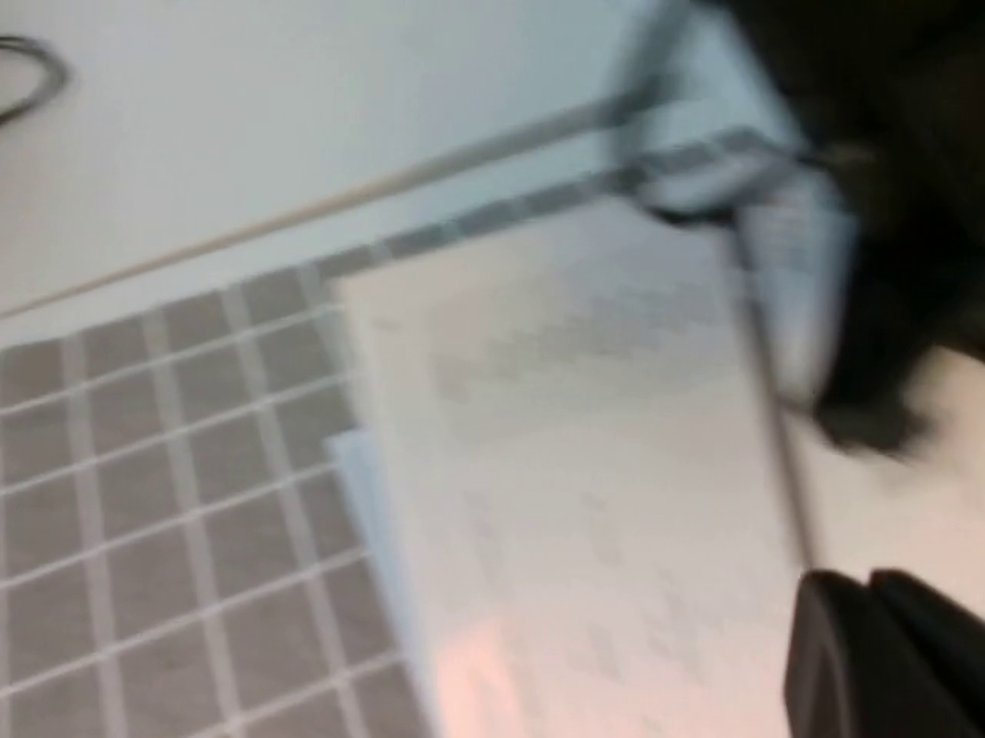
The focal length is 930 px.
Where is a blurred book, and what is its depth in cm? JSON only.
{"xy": [585, 463], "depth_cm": 36.4}
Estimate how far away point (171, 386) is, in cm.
42.9
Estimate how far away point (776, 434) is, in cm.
36.6
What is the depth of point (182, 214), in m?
0.51
